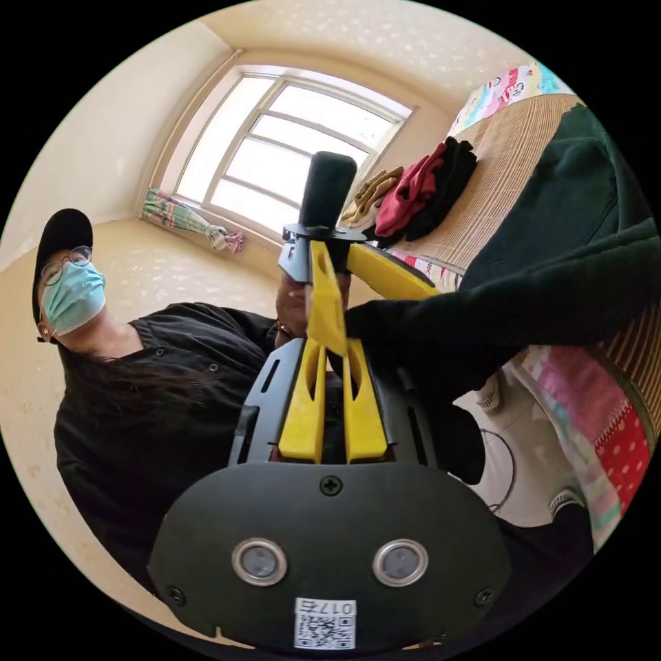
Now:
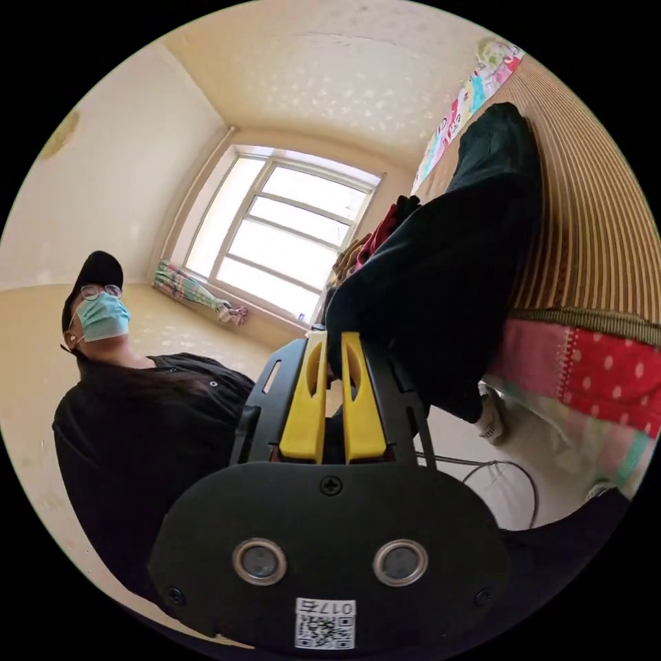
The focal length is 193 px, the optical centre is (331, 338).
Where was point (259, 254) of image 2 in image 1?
[261, 176]
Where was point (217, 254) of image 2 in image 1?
[213, 176]
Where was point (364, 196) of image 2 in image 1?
[390, 125]
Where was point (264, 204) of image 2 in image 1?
[270, 123]
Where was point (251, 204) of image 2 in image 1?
[255, 123]
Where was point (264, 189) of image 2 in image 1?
[272, 108]
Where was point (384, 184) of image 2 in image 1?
[415, 118]
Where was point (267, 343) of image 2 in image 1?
[267, 273]
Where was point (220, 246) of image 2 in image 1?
[216, 168]
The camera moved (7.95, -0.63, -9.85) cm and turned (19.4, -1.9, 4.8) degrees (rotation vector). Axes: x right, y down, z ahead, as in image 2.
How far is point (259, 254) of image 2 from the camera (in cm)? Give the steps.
Same point in image 1: (261, 176)
Lens distortion: too large to triangulate
Estimated depth: about 192.2 cm
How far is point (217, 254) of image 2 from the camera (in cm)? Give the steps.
Same point in image 1: (213, 176)
Lens distortion: too large to triangulate
Estimated depth: about 193.2 cm
